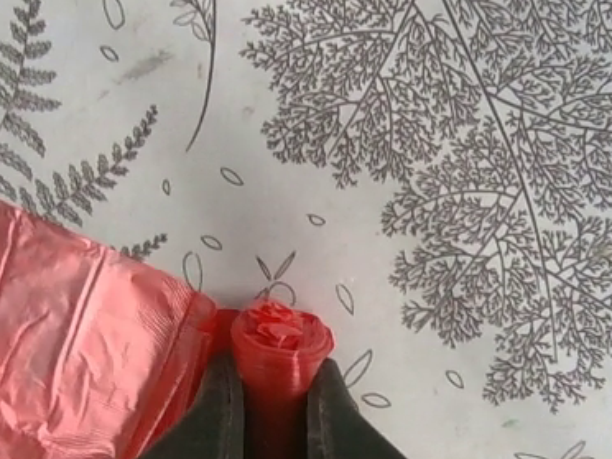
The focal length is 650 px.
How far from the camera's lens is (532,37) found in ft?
0.480

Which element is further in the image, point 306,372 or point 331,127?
point 331,127

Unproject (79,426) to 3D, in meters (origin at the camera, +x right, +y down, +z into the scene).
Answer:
(-0.055, 0.048, 0.150)

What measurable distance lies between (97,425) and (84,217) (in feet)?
0.164

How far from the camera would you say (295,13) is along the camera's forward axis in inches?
5.66

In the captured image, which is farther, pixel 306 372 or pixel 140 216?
pixel 140 216

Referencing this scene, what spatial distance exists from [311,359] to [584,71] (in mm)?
88

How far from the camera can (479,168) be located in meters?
0.148

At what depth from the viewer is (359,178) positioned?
14.8 centimetres

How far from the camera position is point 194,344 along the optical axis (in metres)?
0.150

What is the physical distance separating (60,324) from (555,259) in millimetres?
116

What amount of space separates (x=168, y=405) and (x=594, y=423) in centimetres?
10.4

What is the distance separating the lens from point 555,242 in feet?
0.495

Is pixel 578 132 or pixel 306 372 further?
pixel 578 132

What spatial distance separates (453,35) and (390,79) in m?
0.016

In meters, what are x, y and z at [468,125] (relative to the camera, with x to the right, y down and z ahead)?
(0.036, -0.023, 0.148)

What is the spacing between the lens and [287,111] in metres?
0.146

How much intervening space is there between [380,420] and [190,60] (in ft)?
0.308

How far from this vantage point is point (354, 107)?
146mm

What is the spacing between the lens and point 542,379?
0.154 meters

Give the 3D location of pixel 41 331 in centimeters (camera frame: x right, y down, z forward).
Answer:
(-6.2, 2.4, 14.8)
